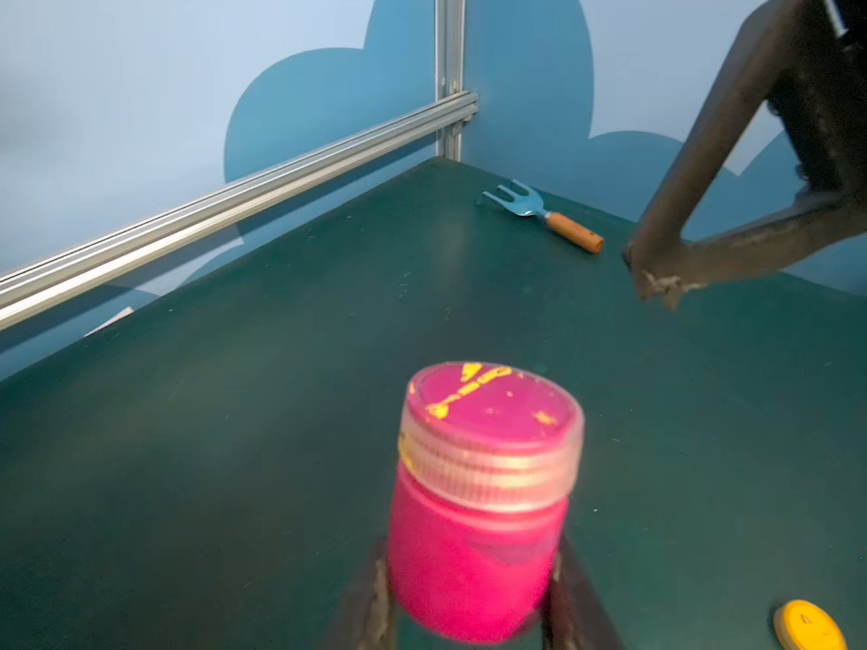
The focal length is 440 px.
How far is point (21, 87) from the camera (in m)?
0.347
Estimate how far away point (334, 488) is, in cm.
32.3
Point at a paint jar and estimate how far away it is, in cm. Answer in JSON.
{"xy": [490, 444], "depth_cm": 7.2}
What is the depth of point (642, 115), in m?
0.581
